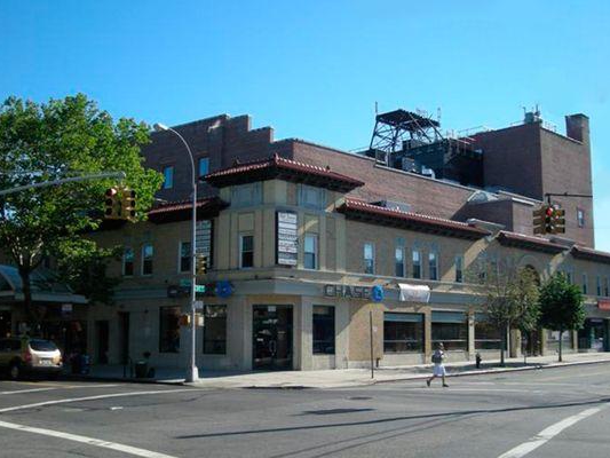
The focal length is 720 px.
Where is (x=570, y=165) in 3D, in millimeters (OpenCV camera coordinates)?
(23957, -5732, 64862)

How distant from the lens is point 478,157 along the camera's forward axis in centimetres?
6643

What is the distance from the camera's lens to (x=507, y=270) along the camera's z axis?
4193 cm

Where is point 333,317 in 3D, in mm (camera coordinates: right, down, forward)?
(1420, 4404, 35605)

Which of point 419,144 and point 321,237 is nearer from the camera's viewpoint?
point 321,237

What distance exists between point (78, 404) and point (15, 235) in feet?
51.1

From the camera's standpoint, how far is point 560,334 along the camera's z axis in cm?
4530

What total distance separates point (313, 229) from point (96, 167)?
34.5 ft

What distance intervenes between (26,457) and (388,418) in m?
7.89

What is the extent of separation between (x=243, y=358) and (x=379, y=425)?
19.1 meters

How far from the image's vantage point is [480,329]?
45.3m

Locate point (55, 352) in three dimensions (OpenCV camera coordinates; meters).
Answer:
(-10.36, 5.11, 29.71)

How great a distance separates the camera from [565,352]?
53297 millimetres

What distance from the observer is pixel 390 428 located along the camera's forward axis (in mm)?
14294

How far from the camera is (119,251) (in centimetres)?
3681

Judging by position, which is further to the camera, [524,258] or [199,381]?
[524,258]

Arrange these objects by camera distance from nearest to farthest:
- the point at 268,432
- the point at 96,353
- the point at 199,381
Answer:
the point at 268,432, the point at 199,381, the point at 96,353

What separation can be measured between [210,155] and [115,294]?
11.7 m

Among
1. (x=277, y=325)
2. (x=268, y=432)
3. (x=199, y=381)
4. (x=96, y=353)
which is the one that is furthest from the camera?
(x=96, y=353)

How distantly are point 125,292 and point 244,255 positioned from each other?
29.7 feet

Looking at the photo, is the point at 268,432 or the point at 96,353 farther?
the point at 96,353

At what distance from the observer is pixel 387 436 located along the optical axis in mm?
13167

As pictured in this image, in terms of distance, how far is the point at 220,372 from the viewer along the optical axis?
3275 centimetres
